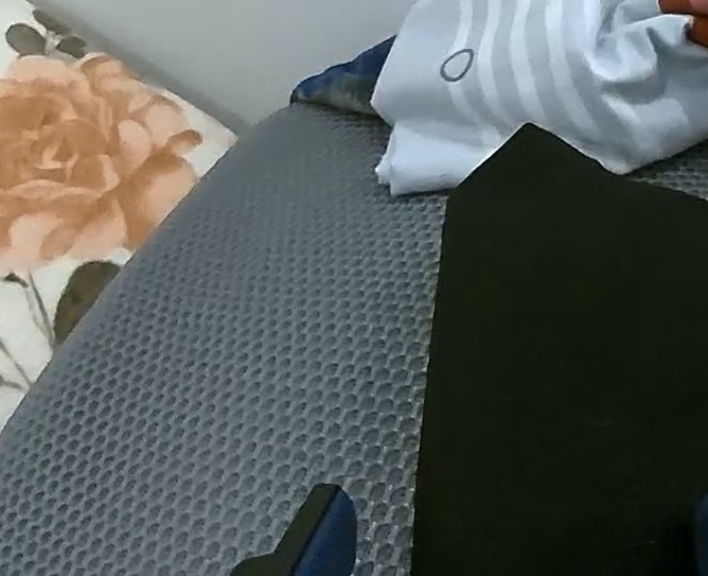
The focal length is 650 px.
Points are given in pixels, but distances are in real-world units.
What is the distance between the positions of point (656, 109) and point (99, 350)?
0.730 ft

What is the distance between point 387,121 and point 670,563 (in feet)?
0.733

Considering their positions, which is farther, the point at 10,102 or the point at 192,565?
the point at 10,102

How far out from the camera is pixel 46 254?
0.891ft

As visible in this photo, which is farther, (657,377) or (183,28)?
(183,28)

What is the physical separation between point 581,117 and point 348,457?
0.142 meters

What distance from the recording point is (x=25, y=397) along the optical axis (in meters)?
0.224

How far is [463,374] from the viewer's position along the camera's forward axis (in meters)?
0.138

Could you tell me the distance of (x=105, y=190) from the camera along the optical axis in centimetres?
30.8

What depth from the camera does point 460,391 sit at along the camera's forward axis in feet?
0.447

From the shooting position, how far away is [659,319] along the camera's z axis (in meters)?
0.133

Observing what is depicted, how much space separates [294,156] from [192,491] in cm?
17.9

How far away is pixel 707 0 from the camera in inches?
7.31

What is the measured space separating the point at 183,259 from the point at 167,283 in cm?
1.5

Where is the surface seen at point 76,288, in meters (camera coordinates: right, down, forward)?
(-0.123, -0.001, 0.269)

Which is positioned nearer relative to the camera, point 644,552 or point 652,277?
point 644,552

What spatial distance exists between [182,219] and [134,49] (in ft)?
0.839

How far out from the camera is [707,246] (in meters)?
0.145

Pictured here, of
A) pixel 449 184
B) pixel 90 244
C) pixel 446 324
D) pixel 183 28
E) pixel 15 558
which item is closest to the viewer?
pixel 446 324

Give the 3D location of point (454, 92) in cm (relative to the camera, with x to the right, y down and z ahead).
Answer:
(3.7, -7.7, 24.8)

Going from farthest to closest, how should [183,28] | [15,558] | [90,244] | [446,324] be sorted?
[183,28]
[90,244]
[15,558]
[446,324]

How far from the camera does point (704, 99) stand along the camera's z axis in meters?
0.211

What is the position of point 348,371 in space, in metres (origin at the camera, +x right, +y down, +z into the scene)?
(-0.002, 0.025, 0.192)
